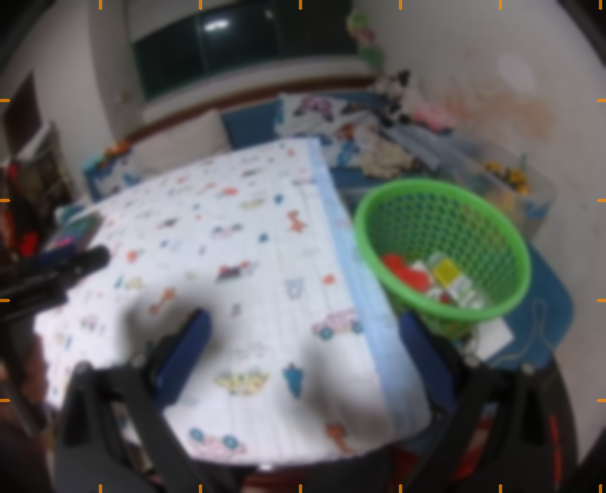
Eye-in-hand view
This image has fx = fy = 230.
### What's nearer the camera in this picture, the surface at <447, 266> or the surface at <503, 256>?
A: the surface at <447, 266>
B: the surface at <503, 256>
B

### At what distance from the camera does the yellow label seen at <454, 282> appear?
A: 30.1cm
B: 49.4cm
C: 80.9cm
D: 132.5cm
A

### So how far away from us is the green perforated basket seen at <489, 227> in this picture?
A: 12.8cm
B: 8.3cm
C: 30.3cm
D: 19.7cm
C

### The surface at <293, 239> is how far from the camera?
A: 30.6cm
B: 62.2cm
A

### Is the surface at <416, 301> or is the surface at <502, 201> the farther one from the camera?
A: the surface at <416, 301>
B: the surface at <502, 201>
B

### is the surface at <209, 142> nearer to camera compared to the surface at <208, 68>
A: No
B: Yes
B

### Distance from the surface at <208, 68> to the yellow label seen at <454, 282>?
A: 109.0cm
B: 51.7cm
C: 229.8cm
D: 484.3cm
C

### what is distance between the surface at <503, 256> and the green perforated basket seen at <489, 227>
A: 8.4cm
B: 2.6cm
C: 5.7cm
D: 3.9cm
C

